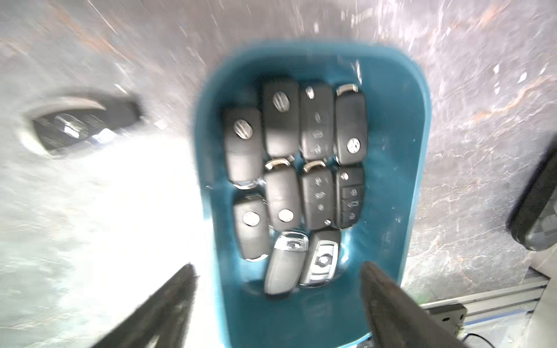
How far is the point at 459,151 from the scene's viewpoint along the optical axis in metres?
0.246

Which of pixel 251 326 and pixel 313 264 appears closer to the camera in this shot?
pixel 251 326

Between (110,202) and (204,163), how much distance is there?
119 mm

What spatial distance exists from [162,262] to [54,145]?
126 mm

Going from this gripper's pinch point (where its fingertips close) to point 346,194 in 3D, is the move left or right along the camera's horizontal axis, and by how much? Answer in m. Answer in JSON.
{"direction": "right", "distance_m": 0.068}

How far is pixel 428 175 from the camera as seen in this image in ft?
0.800

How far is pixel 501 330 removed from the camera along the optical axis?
38.6cm

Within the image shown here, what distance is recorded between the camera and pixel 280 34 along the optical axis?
0.165 metres

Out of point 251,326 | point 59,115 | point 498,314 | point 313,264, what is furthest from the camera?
point 498,314

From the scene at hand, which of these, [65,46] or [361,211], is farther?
[361,211]

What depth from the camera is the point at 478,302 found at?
0.343m

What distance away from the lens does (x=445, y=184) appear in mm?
255

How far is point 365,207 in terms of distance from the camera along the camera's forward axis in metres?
0.212

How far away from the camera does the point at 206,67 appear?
0.521 ft

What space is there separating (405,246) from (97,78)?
0.279m

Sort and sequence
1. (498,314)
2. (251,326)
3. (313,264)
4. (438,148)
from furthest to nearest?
(498,314), (438,148), (313,264), (251,326)

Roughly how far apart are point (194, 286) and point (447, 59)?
0.297 m

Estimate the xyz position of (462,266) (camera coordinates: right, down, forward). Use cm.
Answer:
(29.2, 14.8, 30.8)

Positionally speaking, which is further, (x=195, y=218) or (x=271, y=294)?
(x=271, y=294)

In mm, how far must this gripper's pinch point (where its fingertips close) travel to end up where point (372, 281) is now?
43

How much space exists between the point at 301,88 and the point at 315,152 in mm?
54

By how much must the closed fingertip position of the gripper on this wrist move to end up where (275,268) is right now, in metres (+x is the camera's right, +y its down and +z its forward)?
(-0.003, 0.050, 0.112)

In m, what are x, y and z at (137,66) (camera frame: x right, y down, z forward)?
(-0.107, -0.071, 0.148)

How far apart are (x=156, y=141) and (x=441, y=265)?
40.9 cm

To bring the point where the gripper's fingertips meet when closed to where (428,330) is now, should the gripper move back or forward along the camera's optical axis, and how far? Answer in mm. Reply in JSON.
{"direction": "back", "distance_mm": 37}

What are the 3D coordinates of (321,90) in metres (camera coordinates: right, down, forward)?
(0.037, -0.061, 0.165)

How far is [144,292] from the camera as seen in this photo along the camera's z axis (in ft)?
0.651
